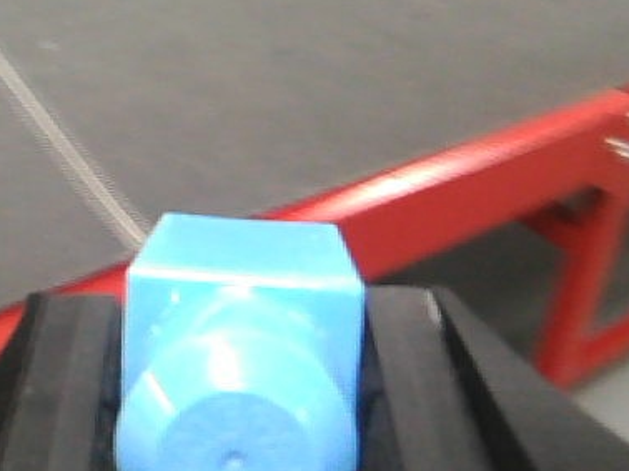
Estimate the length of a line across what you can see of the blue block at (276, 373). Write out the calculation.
True size ≈ 3.0 cm
Edge pixels: (121, 366), (362, 378)
Size in the image = √((362 − 121)² + (378 − 366)²) = 241 px
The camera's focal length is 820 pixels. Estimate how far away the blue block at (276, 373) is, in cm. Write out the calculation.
Depth = focal length × true size / size in the image = 820 × 3.0 / 241 = 10.2 cm
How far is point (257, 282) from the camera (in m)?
0.106
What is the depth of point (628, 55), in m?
1.015
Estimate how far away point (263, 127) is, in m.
0.873
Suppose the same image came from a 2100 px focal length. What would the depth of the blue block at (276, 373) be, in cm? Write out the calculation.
Depth = focal length × true size / size in the image = 2100 × 3.0 / 241 = 26.1 cm
